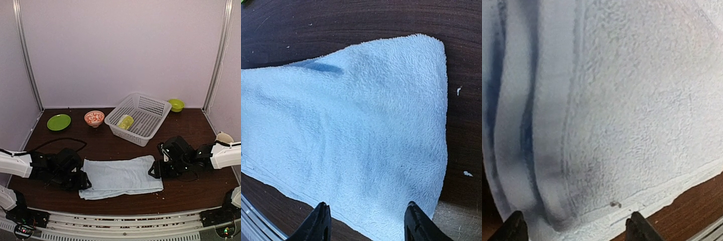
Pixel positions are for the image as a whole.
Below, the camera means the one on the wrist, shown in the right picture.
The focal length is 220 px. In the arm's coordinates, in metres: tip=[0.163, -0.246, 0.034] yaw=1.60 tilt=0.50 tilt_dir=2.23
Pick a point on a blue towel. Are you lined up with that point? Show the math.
Blue towel: pixel (620, 78)
Going straight down, the gripper lands at: (569, 214)
Offset right in the picture ≈ 0.026 m
Offset up in the picture ≈ 0.066 m
Picture right, in the arm's axes = (cos(yaw), sin(yaw)) = (cos(1.60), sin(1.60)) = (-0.029, 1.000)
Picture up, in the arm's axes = (-sin(yaw), cos(yaw)) = (-1.000, -0.029)
Move = offset right × picture right + offset up × picture up = 0.026 × (-0.029, 1.000) + 0.066 × (-1.000, -0.029) = (-0.067, 0.024) m
New position = tip + move = (0.163, -0.246) + (-0.067, 0.024) = (0.096, -0.222) m
Distance to move = √((-0.067)² + 0.024²) = 0.071 m
Lined up (within 0.02 m)? 0.071 ≥ 0.02, so no
